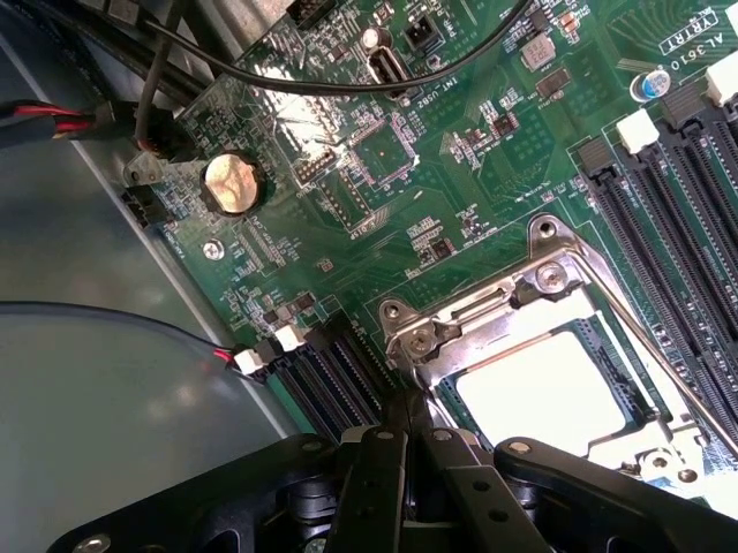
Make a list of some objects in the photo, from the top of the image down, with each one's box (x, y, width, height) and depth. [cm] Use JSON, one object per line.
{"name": "black cable", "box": [143, 0, 392, 96], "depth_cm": 11.6}
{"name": "black cable", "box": [134, 0, 54, 151], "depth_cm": 13.0}
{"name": "green circuit board", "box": [127, 0, 611, 357], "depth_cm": 14.3}
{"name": "black cable", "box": [22, 0, 183, 106], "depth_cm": 16.0}
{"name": "black cable", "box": [0, 115, 57, 35], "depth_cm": 12.0}
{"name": "black memory slot", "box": [663, 123, 75, 158], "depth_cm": 12.0}
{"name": "black memory slot", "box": [627, 146, 111, 207], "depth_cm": 12.4}
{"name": "black memory slot", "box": [595, 174, 143, 265], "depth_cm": 13.2}
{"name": "silver screw", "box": [203, 238, 22, 24], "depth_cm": 16.9}
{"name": "silver screw", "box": [536, 262, 32, 32], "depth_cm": 13.4}
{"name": "black cable", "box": [0, 302, 232, 51], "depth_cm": 12.1}
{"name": "silver screw", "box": [409, 331, 23, 24], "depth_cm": 15.3}
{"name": "black memory slot", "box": [276, 364, 65, 77], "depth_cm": 17.6}
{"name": "silver screw", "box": [509, 442, 23, 13], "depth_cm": 10.4}

